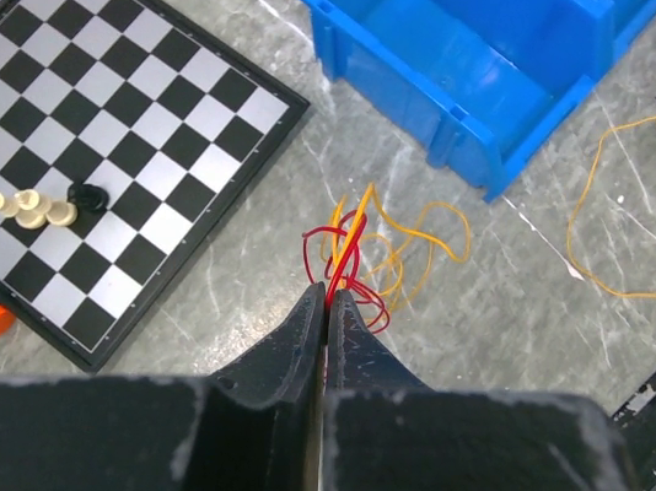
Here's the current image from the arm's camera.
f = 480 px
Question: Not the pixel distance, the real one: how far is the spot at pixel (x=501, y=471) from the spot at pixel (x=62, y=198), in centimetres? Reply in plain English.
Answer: The direct distance between the spot at pixel (x=501, y=471) and the spot at pixel (x=62, y=198) works out to 49.7 cm.

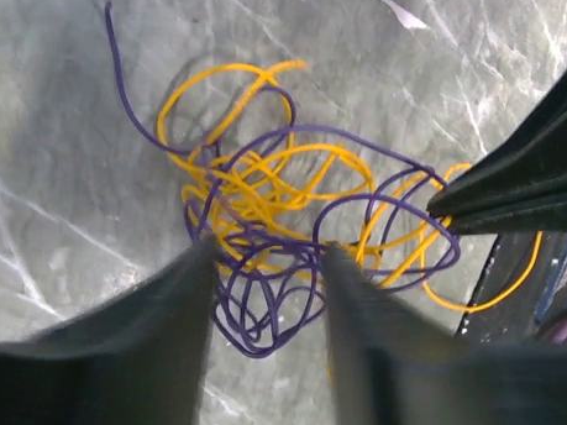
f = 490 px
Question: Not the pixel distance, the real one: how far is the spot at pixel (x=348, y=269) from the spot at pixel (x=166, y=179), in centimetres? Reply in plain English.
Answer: The direct distance between the spot at pixel (x=348, y=269) and the spot at pixel (x=166, y=179) works out to 9.5 cm.

